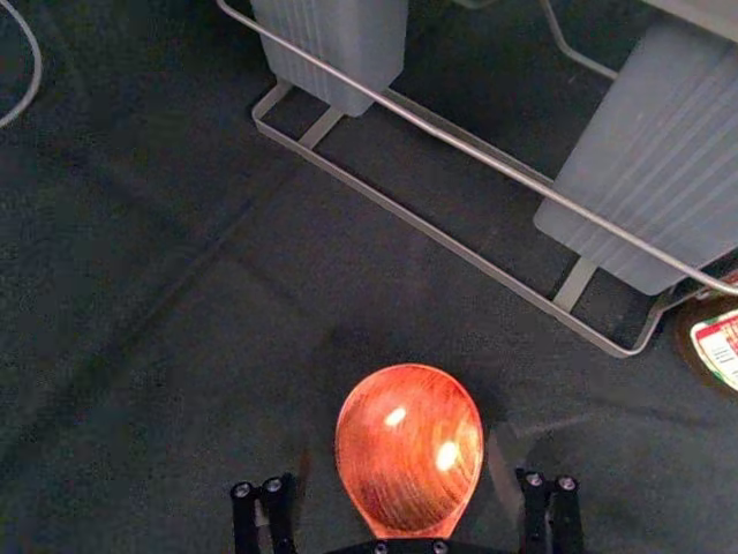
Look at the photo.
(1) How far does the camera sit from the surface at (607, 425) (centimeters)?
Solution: About 21.0 cm
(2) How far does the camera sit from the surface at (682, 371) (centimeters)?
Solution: About 21.6 cm
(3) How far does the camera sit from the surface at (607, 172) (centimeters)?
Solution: About 14.7 cm
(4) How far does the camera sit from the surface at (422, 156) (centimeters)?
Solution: About 26.0 cm
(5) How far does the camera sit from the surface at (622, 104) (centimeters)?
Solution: About 12.6 cm
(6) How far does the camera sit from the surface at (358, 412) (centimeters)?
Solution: About 18.9 cm
